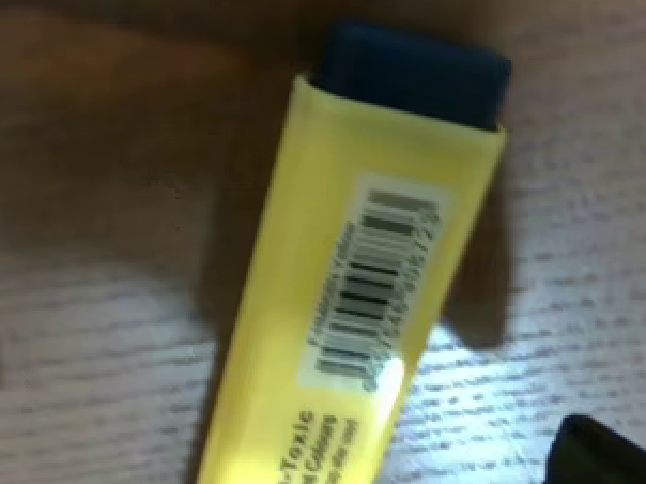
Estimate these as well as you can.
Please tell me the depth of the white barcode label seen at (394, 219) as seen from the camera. 81 mm.
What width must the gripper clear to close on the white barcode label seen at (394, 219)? 11 mm.
